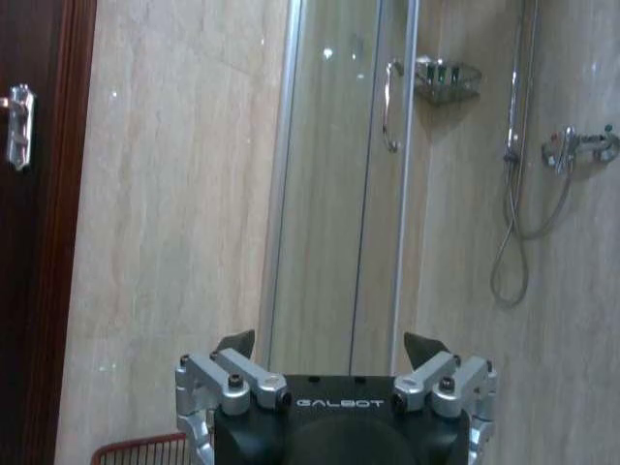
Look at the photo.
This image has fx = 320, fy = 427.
(1) Please give distance of the point at 436,52 from the point at 183,69. Use cm.
Solution: I'd say 123cm.
(2) Please give distance of the point at 4,231 from the point at 522,218. Use cm.
Solution: I'd say 159cm.
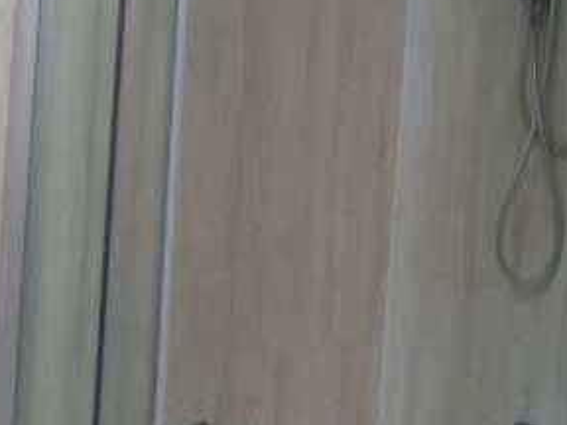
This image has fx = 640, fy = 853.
(3) Please give distance of the point at 347,109 from the point at 337,152. Use cm.
Solution: I'd say 8cm.
(4) Please give distance of the point at 495,193 from the point at 384,191. Use cm.
Solution: I'd say 30cm.
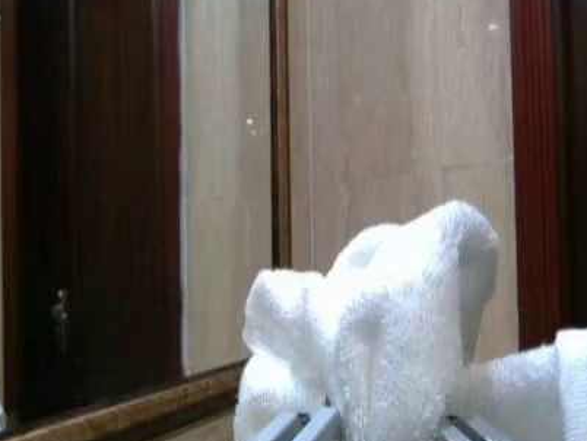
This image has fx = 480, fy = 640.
(5) Please give distance of the point at 111,202 from the point at 158,82. Use cm.
Solution: I'd say 35cm.
(6) Please give distance of the point at 551,235 from the point at 507,113. Use cm.
Solution: I'd say 17cm.
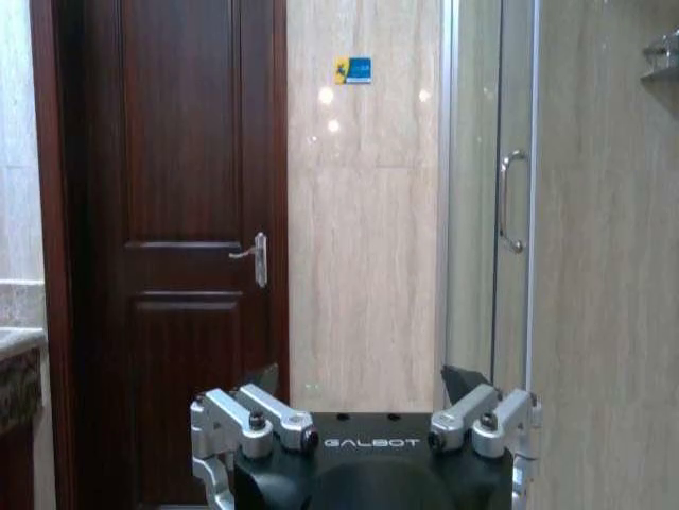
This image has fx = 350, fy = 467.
(7) Please give distance of the point at 92,135 from the point at 326,173. Use cm.
Solution: I'd say 85cm.
(8) Please give distance of the point at 29,333 from the point at 178,166. Use cm.
Solution: I'd say 62cm.
